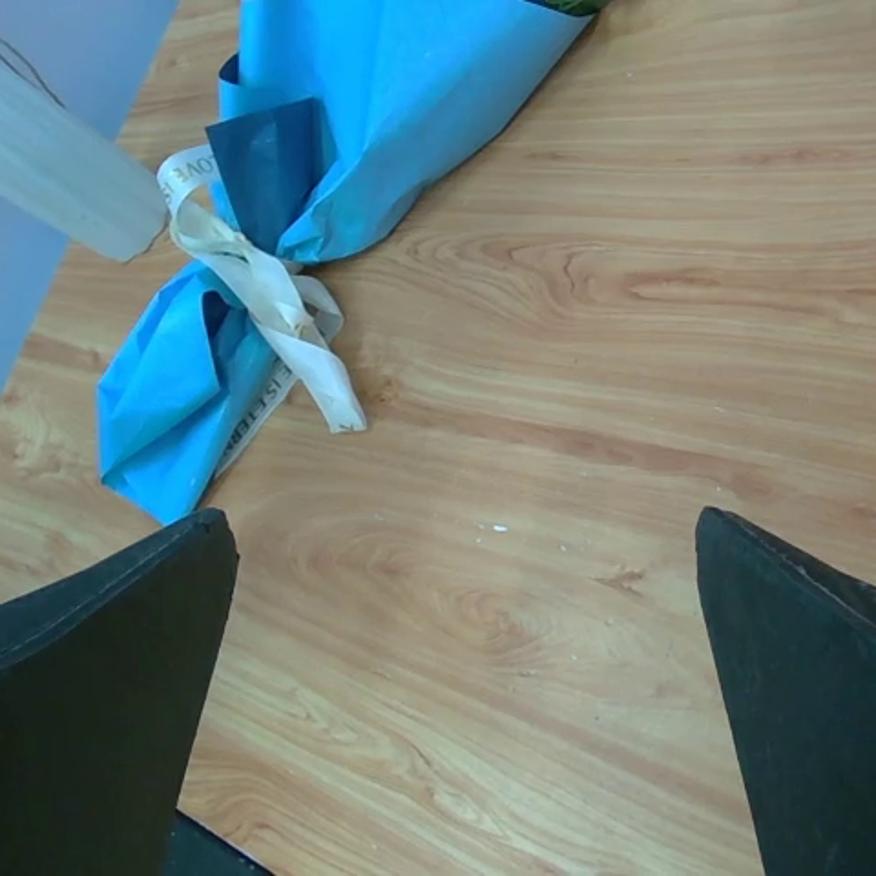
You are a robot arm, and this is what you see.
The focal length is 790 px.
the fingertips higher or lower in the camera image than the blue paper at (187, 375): Lower.
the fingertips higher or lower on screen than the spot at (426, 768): Higher.
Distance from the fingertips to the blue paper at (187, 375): 0.39 m.
